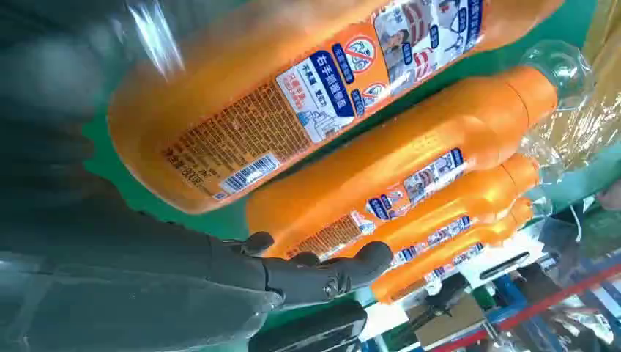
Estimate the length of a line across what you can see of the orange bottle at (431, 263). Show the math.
True size: about 26.0 cm
Opposite edges: (375, 295), (530, 208)
Apparent size = sqrt((530 - 375)^2 + (295 - 208)^2) = 178 px
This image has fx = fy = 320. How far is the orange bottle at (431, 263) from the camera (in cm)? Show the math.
Depth = focal length * true size / apparent size = 320 * 26.0 / 178 = 46.7 cm
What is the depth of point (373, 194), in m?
0.244
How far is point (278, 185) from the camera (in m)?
0.268
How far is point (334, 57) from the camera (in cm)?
13.9
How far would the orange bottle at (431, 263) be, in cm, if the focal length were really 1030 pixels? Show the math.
Depth = focal length * true size / apparent size = 1030 * 26.0 / 178 = 150.4 cm
